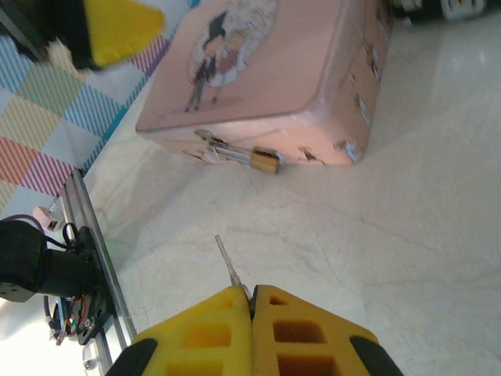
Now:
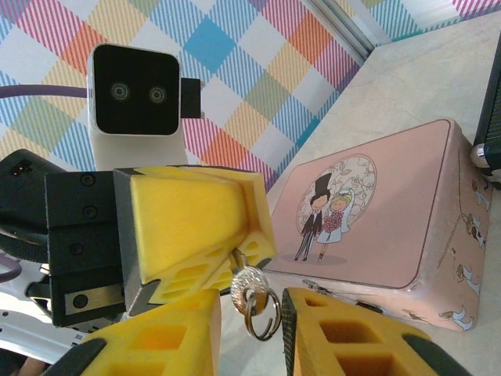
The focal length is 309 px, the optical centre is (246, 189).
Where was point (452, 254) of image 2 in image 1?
[351, 79]
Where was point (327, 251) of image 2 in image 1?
[222, 94]
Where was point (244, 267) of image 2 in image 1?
moved
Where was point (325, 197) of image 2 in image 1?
[219, 37]
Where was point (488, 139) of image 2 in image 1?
out of view
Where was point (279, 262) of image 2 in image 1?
[167, 117]
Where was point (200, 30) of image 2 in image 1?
out of view
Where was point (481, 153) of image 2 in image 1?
out of view
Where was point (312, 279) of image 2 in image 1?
[204, 126]
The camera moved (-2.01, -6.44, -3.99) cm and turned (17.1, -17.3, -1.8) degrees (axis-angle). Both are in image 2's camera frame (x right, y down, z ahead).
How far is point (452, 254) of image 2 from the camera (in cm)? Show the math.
Same point in image 1: (351, 79)
Lens distortion: small
Corrected for the turn = (351, 79) rotated by (-17.1, 17.3, 1.8) degrees = (463, 172)
Shift in y = 172 − 254 = -82 px
Pixels from centre = 172 − 189 = -17 px
Depth = (focal length × move down − pixels from centre × move ahead) ÷ shift = (309 × (-6.44) − (-17) × (-3.99)) ÷ (-82) = (-1989.96 − 67.83) ÷ (-82) = -2057.79 ÷ (-82) = 25.1 cm
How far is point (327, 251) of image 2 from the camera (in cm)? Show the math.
Same point in image 1: (222, 94)
Lens distortion: small
Corrected for the turn = (222, 94) rotated by (-17.1, 17.3, 1.8) degrees = (318, 189)
Shift in y = 189 − 251 = -62 px
Pixels from centre = 189 − 189 = 0 px
Depth = (focal length × move down − pixels from centre × move ahead) ÷ shift = (309 × (-6.44) − 0 × (-3.99)) ÷ (-62) = (-1989.96 − 0) ÷ (-62) = -1989.96 ÷ (-62) = 32.1 cm
